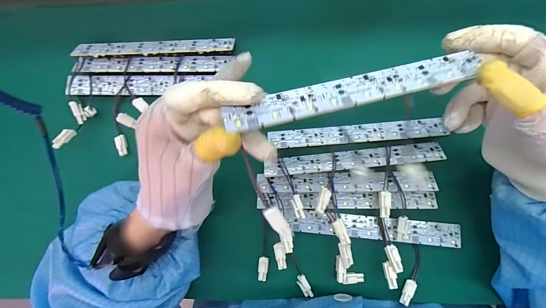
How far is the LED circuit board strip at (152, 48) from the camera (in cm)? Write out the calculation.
Endpoints: (72, 51), (234, 45)
Actual span ≈ 19.1 cm
Span in the image = √((234 − 72)² + (51 − 45)²) = 162 px
Focal length ≈ 260 px
Distance = focal length × actual span / span in the image = 260 × 19.1 / 162 = 30.7 cm
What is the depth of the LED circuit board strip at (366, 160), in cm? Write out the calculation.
Endpoints: (264, 168), (442, 150)
Actual span ≈ 19.5 cm
Span in the image = √((442 − 264)² + (168 − 150)²) = 179 px
Distance = focal length × actual span / span in the image = 260 × 19.5 / 179 = 28.3 cm
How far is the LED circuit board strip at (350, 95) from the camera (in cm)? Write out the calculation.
Endpoints: (223, 121), (480, 63)
Actual span ≈ 18.2 cm
Span in the image = √((480 − 223)² + (121 − 63)²) = 263 px
Distance = focal length × actual span / span in the image = 260 × 18.2 / 263 = 18.0 cm
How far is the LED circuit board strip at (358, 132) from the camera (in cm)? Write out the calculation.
Endpoints: (269, 140), (443, 126)
Actual span ≈ 19.1 cm
Span in the image = √((443 − 269)² + (140 − 126)²) = 175 px
Distance = focal length × actual span / span in the image = 260 × 19.1 / 175 = 28.4 cm
